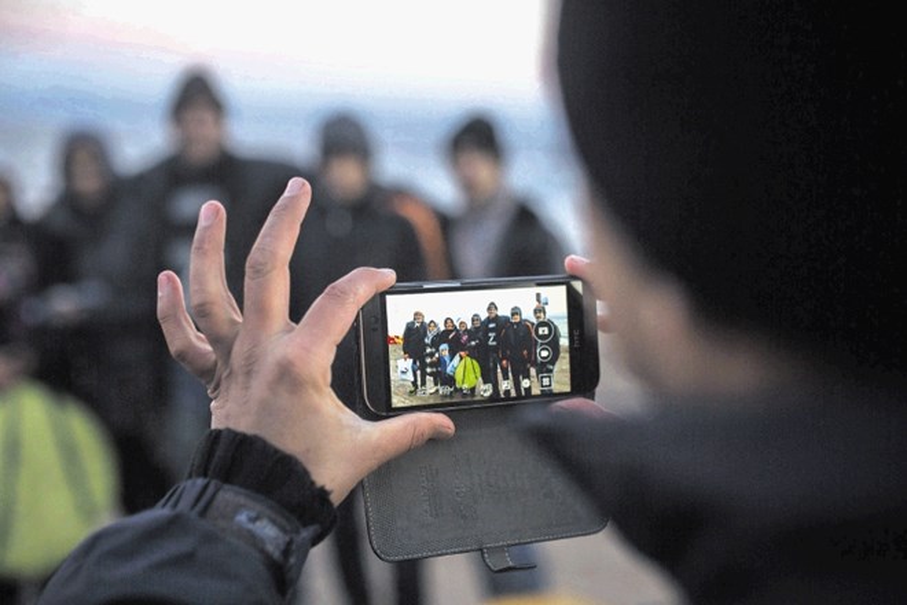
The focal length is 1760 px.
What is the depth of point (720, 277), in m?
0.829
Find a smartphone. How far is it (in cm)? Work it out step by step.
Position in the image: (477, 344)
Edge pixels: (362, 355), (595, 333)
Apparent size = sqrt((595 - 362)^2 + (355 - 333)^2) = 234 px
Real size ≈ 14.7 cm
Distance = focal length * real size / apparent size = 1760 * 14.7 / 234 = 110.6 cm
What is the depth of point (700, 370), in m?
0.836
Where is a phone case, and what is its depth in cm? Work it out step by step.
Position in the image: (473, 494)
Edge pixels: (366, 502), (577, 488)
Apparent size = sqrt((577 - 366)^2 + (502 - 488)^2) = 211 px
Real size ≈ 12.8 cm
Distance = focal length * real size / apparent size = 1760 * 12.8 / 211 = 106.8 cm
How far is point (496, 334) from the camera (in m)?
1.109
